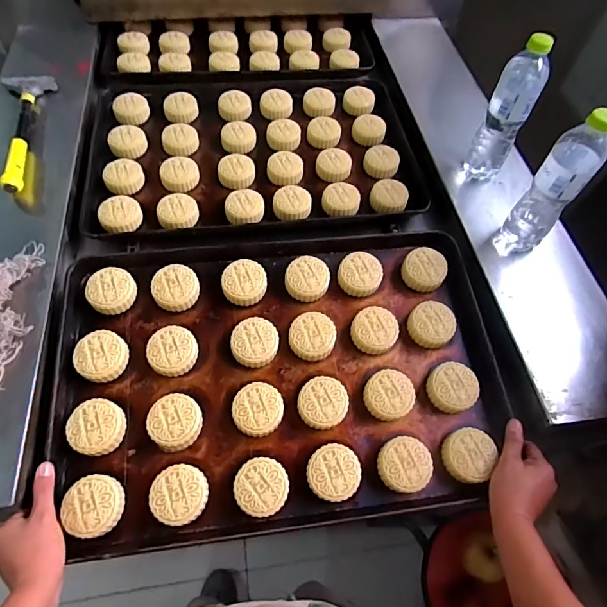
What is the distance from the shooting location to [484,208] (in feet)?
2.564

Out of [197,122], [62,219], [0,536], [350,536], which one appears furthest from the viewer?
[350,536]

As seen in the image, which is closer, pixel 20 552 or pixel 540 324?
pixel 20 552

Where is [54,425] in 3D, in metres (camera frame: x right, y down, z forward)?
(-0.311, 0.153, 0.536)

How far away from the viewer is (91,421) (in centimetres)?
53.7

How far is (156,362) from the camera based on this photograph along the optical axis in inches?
22.73

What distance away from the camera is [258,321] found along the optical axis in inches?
23.96

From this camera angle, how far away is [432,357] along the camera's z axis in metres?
0.631

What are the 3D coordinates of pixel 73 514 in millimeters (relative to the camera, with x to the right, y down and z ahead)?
(-264, 243, 492)

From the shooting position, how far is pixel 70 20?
0.989 metres

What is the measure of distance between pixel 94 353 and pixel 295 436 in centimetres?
29.1

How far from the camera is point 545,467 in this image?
0.518 metres

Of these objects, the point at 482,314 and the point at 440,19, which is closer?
the point at 482,314

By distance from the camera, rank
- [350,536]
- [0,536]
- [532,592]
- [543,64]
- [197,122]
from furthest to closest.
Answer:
[350,536] > [197,122] > [543,64] > [0,536] > [532,592]

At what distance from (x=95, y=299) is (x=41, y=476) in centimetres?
23.5

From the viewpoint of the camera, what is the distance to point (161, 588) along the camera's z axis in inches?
47.03

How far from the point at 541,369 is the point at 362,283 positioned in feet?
1.432

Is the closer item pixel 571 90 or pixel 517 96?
pixel 517 96

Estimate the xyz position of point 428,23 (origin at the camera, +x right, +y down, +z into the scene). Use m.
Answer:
(0.305, -0.684, 1.047)

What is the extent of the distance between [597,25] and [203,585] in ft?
6.516

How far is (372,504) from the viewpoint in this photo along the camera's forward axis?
0.545m

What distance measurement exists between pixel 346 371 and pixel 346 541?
89.7 centimetres

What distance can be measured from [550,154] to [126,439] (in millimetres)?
676
